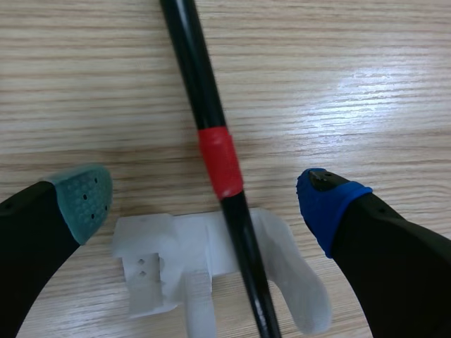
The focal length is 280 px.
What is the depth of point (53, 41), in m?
0.10
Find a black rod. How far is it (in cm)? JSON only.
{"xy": [189, 63], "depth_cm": 9.6}
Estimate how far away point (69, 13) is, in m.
0.10
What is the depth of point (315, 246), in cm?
18.1
